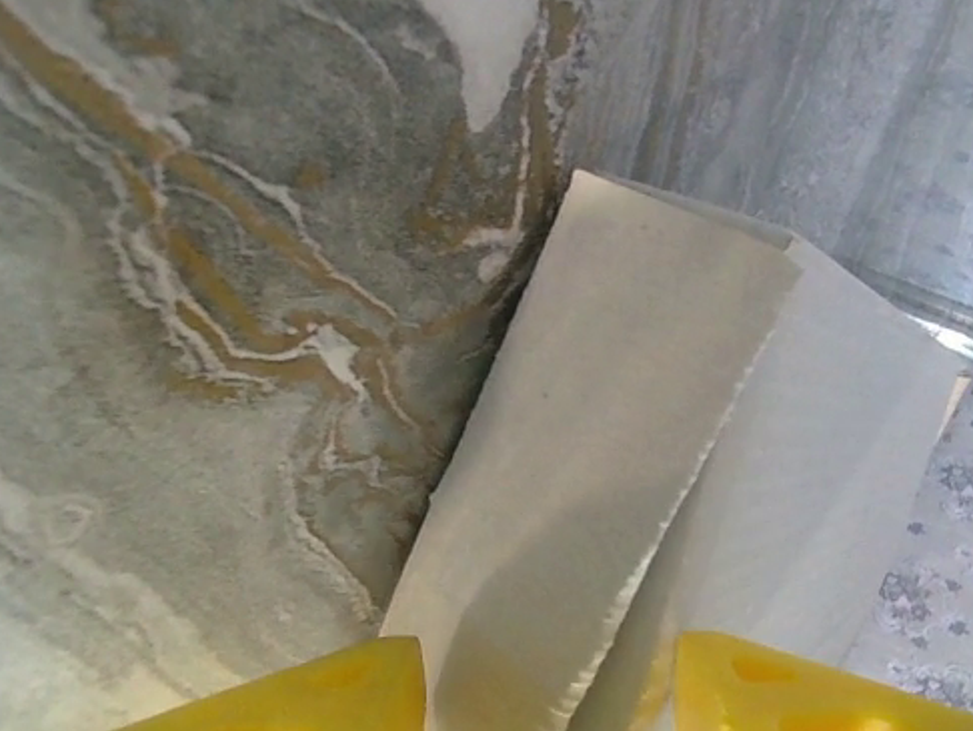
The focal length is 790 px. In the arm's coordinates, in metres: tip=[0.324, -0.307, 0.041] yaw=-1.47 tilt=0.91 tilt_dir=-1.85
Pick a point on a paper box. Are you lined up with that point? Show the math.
Paper box: at (623, 419)
Spot straight below the gripper: (539, 672)
Offset right in the picture ≈ 0.017 m
Offset up in the picture ≈ 0.028 m
Picture right, in the arm's axes = (cos(yaw), sin(yaw)) = (cos(-1.47), sin(-1.47)) = (0.101, -0.995)
Picture up, in the arm's axes = (-sin(yaw), cos(yaw)) = (0.995, 0.101)
Move = offset right × picture right + offset up × picture up = 0.017 × (0.101, -0.995) + 0.028 × (0.995, 0.101) = (0.030, -0.014) m
Target = tip + move = (0.324, -0.307) + (0.030, -0.014) = (0.354, -0.321) m
Length of the move = √(0.030² + (-0.014)²) = 0.033 m
Lined up (within 0.02 m)? 0.033 ≥ 0.02, so no
